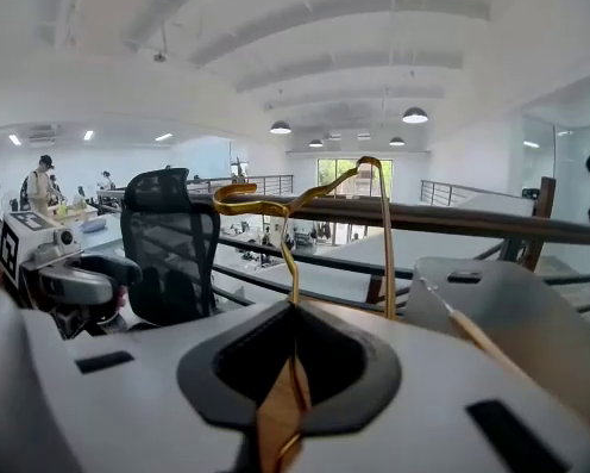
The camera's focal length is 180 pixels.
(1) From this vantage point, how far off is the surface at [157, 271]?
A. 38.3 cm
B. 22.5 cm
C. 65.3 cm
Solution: C
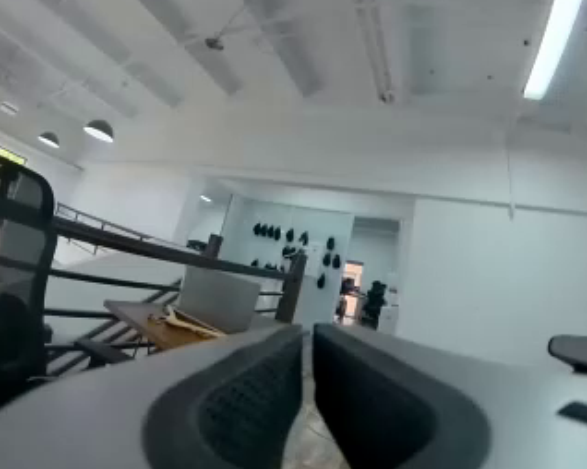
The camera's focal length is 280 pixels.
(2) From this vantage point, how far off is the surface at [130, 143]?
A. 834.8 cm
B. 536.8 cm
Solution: B
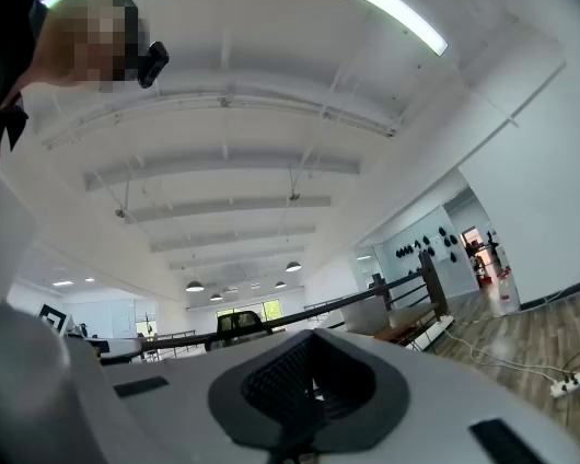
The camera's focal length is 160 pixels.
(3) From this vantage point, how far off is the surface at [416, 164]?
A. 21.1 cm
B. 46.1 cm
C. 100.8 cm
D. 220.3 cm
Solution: D
